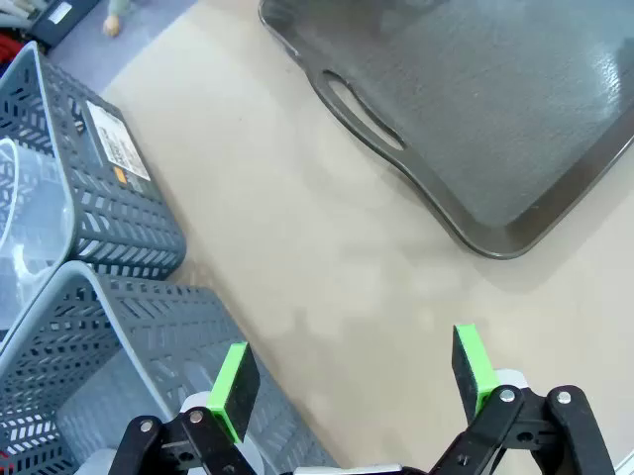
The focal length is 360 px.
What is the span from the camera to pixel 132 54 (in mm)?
1567

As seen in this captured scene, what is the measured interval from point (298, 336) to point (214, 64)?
248 mm

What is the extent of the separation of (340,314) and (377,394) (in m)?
0.064

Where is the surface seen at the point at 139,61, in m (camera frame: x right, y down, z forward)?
(-0.194, -0.195, 0.318)

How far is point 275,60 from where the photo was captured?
0.278 meters

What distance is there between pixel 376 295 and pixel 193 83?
0.246 m

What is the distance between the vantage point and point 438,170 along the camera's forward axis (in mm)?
236

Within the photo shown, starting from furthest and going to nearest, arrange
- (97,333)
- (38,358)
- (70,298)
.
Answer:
(97,333), (38,358), (70,298)

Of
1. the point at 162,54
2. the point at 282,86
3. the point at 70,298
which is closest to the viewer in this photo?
the point at 70,298

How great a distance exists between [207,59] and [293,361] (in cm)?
27.5

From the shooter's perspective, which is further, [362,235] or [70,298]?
[362,235]

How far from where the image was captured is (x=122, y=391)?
276 millimetres

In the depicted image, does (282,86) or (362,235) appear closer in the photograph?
(362,235)

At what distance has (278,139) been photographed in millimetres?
270

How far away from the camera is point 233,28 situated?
0.292 meters

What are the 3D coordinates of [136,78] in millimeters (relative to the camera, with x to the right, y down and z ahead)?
(-192, -173, 316)

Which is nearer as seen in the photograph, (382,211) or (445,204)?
(445,204)

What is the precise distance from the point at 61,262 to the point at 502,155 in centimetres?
28.1

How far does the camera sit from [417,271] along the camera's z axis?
23.7 centimetres

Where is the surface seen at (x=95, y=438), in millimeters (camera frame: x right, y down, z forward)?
(-231, 202, 281)

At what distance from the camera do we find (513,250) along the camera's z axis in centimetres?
19.5

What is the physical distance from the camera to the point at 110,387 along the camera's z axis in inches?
11.00

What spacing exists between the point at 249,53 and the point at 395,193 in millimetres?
181
